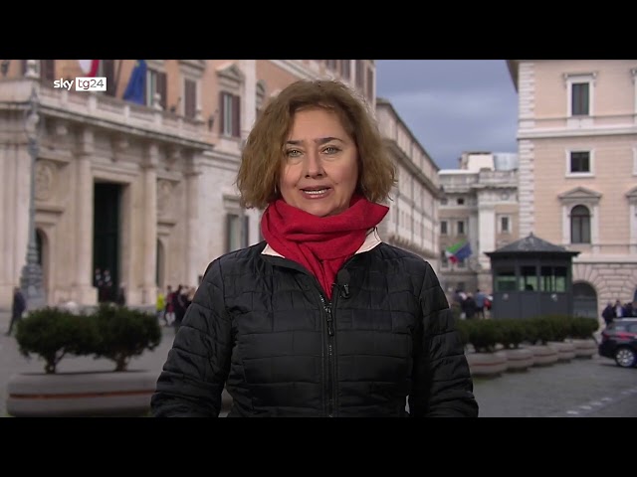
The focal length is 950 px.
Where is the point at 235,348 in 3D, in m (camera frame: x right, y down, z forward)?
(-0.20, 0.27, 2.30)

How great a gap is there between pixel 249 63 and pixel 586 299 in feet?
48.0

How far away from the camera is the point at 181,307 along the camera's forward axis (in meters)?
21.0

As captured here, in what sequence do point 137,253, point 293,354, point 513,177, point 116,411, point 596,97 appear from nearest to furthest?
point 293,354 < point 116,411 < point 596,97 < point 137,253 < point 513,177

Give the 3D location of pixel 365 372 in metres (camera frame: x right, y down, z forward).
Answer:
(0.11, 0.32, 2.27)

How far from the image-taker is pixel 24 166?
80.0 ft

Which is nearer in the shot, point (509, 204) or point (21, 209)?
point (21, 209)

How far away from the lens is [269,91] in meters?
34.5

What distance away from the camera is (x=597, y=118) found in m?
26.1

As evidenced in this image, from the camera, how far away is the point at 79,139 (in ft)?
87.4

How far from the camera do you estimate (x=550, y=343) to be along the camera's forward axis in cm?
1841

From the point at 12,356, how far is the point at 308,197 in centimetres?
1335

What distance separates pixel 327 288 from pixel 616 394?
1175 centimetres

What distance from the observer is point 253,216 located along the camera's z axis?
3397cm

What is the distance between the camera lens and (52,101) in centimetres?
2508

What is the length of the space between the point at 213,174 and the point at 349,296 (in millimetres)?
31288

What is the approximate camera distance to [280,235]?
239 cm

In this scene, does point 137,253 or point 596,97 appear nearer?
point 596,97

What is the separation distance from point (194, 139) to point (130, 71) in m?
4.48

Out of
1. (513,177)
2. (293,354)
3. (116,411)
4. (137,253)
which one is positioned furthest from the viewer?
(513,177)

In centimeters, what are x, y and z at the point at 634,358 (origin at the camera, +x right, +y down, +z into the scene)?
(604, 229, 1806)

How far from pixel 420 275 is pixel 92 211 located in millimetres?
25768

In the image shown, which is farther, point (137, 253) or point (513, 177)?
point (513, 177)
